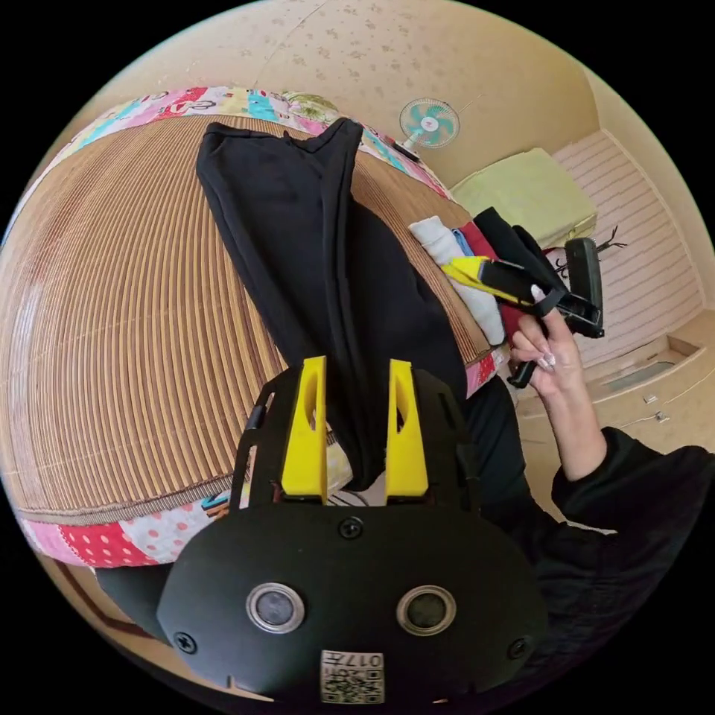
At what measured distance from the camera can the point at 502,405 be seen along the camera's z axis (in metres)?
0.437

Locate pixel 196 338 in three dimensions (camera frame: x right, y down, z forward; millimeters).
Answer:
(-157, -26, 163)

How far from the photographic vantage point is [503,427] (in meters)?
0.411

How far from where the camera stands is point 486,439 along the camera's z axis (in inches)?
15.94

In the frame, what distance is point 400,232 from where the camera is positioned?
41.9cm

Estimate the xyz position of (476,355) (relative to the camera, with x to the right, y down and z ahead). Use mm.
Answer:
(253, -23, 417)

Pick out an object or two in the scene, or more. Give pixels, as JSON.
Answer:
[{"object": "woven bed mat", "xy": [126, 312]}, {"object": "black pants", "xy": [328, 261]}]

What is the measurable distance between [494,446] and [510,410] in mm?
111

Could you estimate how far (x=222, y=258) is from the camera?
0.631 ft

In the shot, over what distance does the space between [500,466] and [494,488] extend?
5.0 centimetres

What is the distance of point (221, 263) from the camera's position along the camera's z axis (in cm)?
19.1

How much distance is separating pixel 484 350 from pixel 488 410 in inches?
5.59

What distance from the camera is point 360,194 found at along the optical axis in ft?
1.301

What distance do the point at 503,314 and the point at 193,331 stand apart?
60.2 cm

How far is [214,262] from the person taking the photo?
187 millimetres
